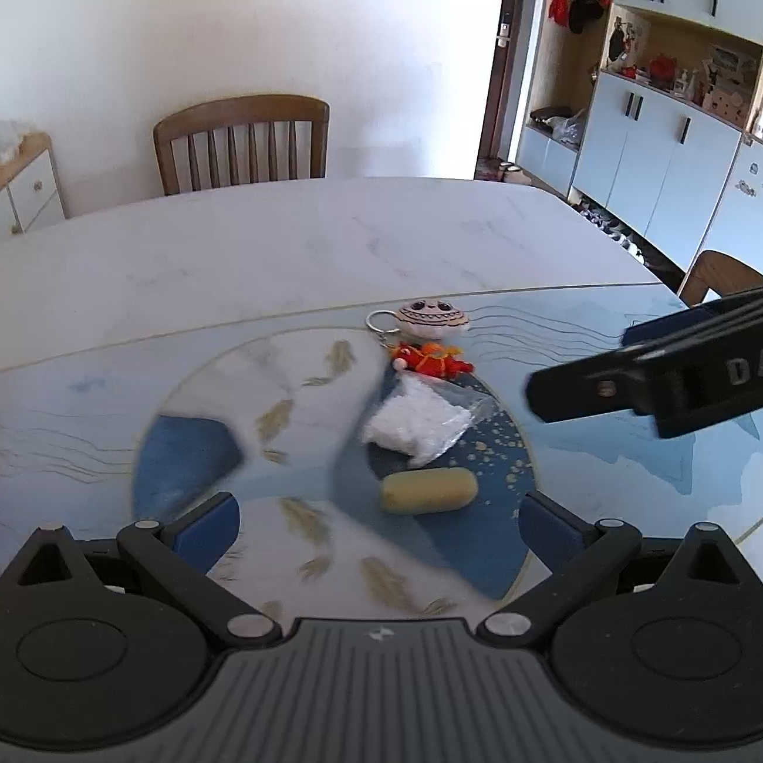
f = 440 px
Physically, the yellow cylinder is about 5.3 cm in length.
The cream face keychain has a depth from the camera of 30.3 cm.
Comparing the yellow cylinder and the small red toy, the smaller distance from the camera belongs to the yellow cylinder.
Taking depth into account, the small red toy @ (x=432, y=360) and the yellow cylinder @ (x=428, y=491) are 10.4 cm apart.
